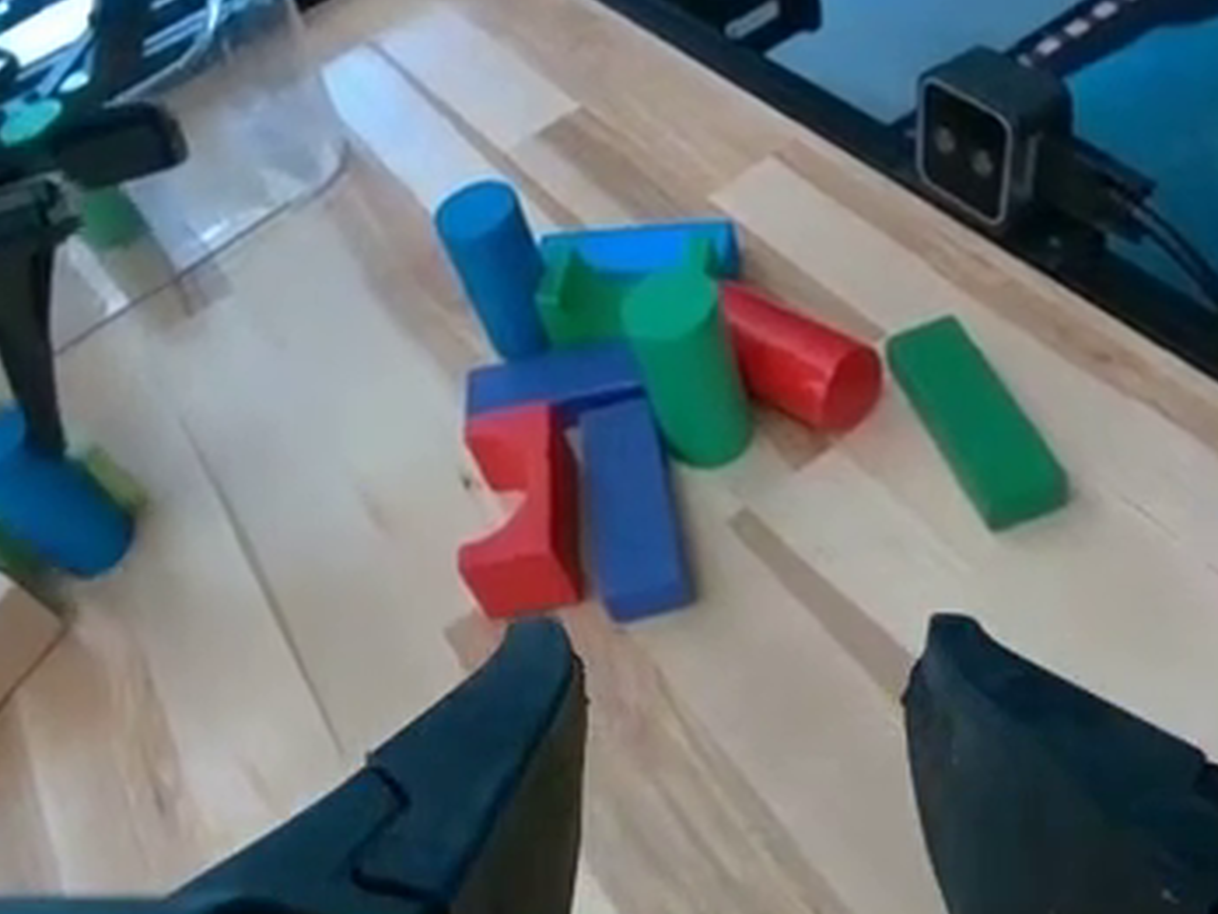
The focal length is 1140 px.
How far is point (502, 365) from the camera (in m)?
0.399
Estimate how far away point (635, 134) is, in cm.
49.2
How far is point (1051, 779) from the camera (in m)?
0.074
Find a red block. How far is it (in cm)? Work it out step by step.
Position in the image: (810, 369)
Edge pixels: (771, 404), (813, 319)
Size in the image = √((813 − 771)² + (404 − 319)²) = 95 px
Physical size ≈ 2.9 cm
Distance = focal length × physical size / size in the image = 1140 × 2.9 / 95 = 34.8 cm
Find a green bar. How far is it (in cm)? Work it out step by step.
Position in the image: (1002, 464)
Edge pixels: (939, 446), (1013, 399)
Size in the image = √((1013 − 939)² + (446 − 399)²) = 88 px
Physical size ≈ 2.6 cm
Distance = focal length × physical size / size in the image = 1140 × 2.6 / 88 = 33.7 cm
